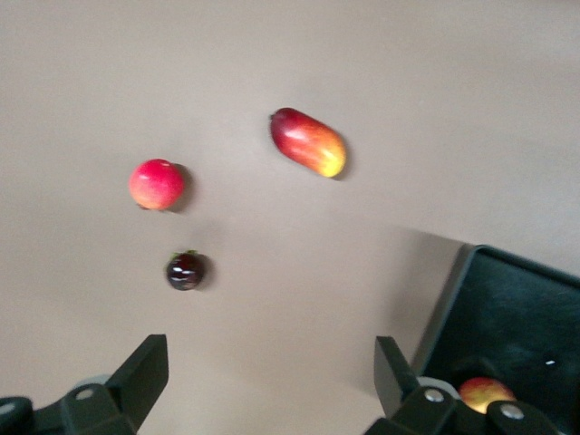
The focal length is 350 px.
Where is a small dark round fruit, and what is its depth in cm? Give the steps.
Location: (186, 270)
Opposite edges: (166, 270), (206, 270)
Apparent size = 206 - 166 = 40 px
Actual size ≈ 6.0 cm
Depth = focal length × actual size / apparent size = 350 × 6.0 / 40 = 52.5 cm
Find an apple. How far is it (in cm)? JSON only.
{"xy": [487, 392], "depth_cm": 42.3}
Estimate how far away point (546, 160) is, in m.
0.433
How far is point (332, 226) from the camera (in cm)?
51.5
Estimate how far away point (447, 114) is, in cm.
46.1
